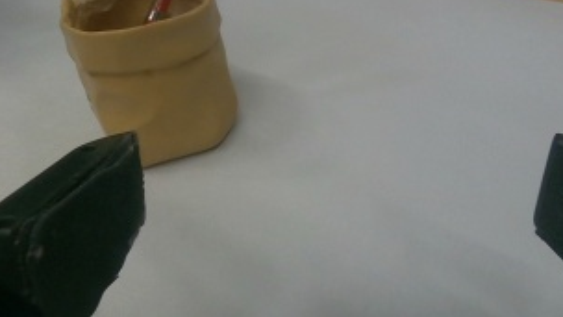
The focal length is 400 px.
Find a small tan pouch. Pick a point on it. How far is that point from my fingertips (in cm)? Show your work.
Where the fingertips would meet: at (329, 149), depth ≈ 11.2 cm
Small tan pouch: at (152, 67), depth ≈ 16.5 cm
Ahead = object depth − fingertip depth = 16.5 − 11.2 = 5.3 cm
Right of the fingertips ≈ -6.8 cm
Down from the fingertips ≈ -3.0 cm
Straight-line distance = √(ahead² + right² + down²) = √(5.3² + (-6.8)² + (-3.0)²) = 9.1 cm
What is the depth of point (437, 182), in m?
0.19
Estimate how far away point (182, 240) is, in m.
0.17
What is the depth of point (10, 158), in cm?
21.2
